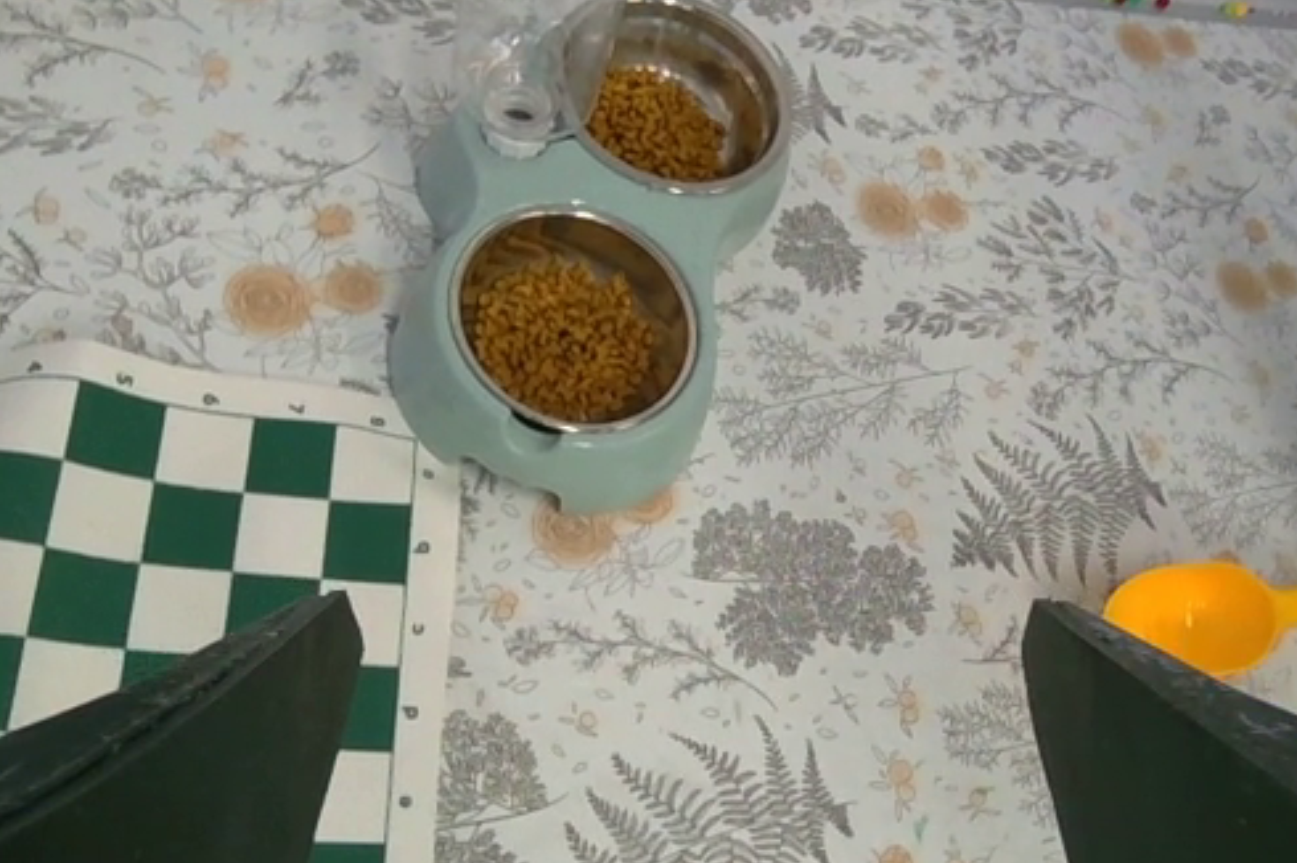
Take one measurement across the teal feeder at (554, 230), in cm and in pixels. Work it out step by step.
Actual size: about 16.1 cm
Edge pixels: (419, 186), (713, 283)
Apparent size = sqrt((713 - 419)^2 + (283 - 186)^2) = 310 px
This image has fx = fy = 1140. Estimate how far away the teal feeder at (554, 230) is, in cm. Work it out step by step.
Distance from the camera = focal length * actual size / apparent size = 1140 * 16.1 / 310 = 59.2 cm
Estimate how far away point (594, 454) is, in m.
0.518
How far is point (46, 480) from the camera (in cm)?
46.5
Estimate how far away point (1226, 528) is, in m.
0.678
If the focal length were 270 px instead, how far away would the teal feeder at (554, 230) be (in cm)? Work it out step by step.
Distance from the camera = focal length * actual size / apparent size = 270 * 16.1 / 310 = 14.0 cm
